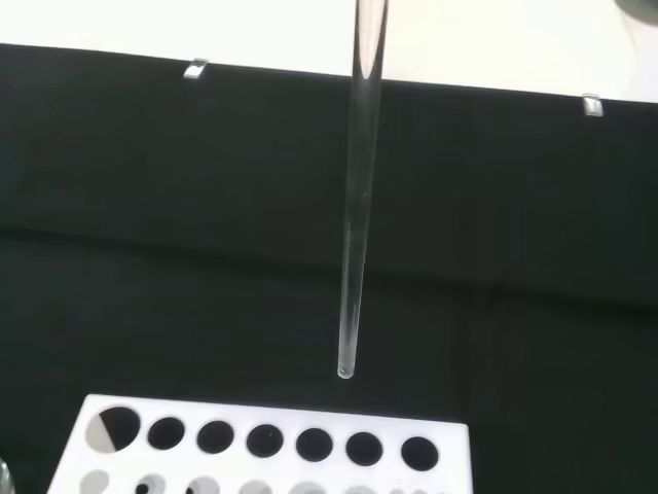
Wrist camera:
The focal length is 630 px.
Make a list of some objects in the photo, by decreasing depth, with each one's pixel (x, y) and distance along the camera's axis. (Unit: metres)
1. metal clip: [195, 69], 0.829 m
2. metal clip: [592, 103], 0.790 m

